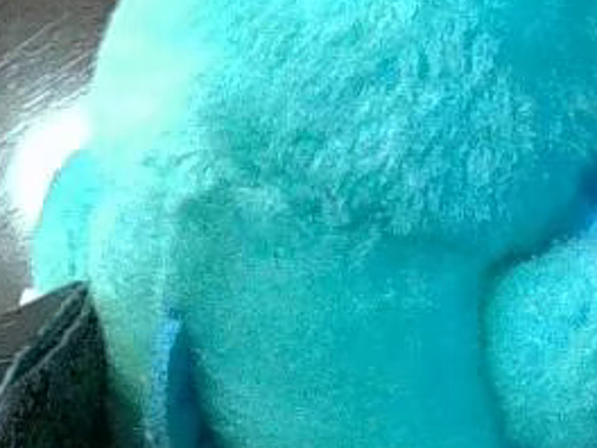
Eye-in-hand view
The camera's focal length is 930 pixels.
- Guess how far the plush @ (387, 247) is from the lens. Give it in inches. Format: JSON
- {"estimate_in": 3.2}
- distance camera the point at (16, 259)
Give it in inches. Format: JSON
- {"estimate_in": 5.4}
- How far is the point at (557, 360) from me, looking through this camera in inches? Format: JSON
- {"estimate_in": 3.1}
